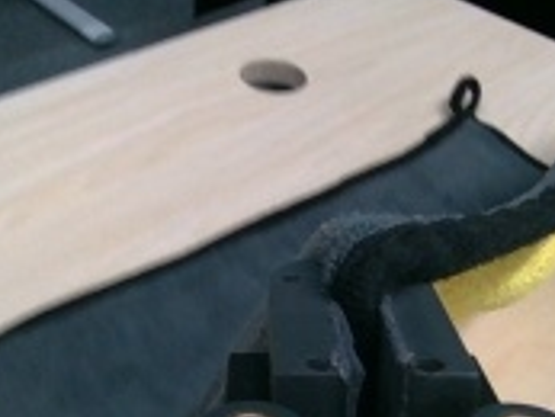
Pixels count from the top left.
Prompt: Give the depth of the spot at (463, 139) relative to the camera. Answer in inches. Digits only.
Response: 18.6

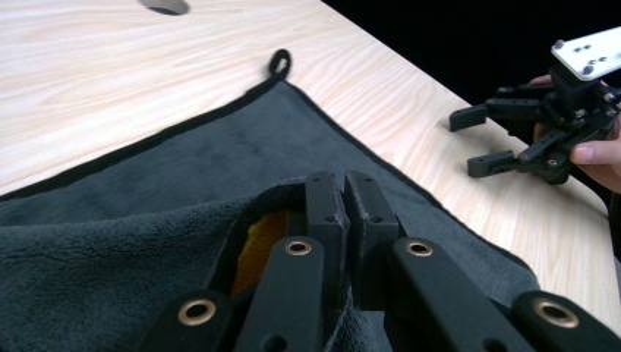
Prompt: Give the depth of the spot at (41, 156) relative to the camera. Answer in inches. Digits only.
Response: 7.2

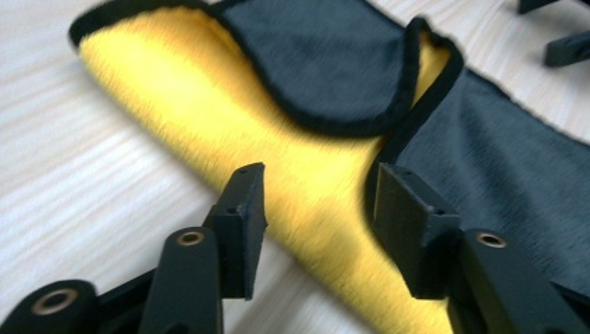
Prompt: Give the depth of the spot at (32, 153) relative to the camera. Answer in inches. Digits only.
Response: 5.1

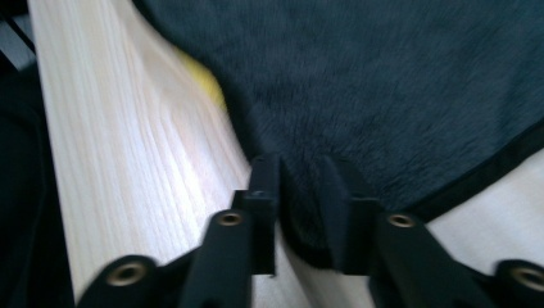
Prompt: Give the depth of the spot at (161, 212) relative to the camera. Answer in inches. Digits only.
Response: 5.0

